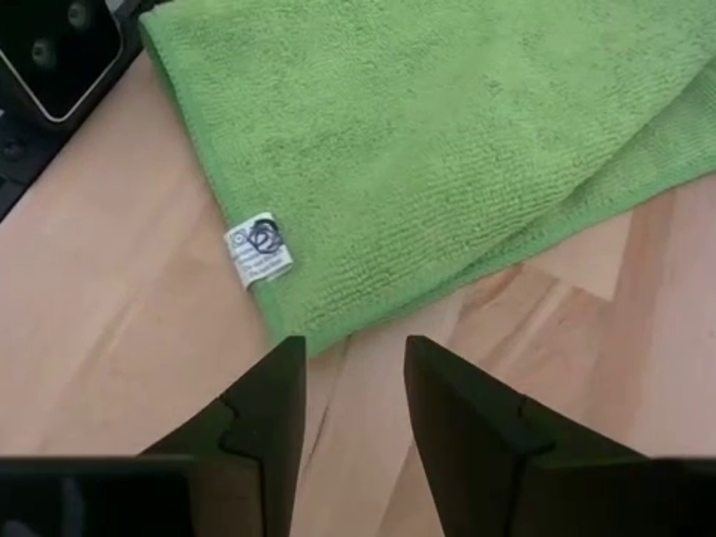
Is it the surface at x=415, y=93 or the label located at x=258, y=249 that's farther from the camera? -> I think the surface at x=415, y=93.
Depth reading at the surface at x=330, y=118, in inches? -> Approximately 7.0 inches.
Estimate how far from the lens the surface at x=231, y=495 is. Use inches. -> The depth is 1.7 inches.
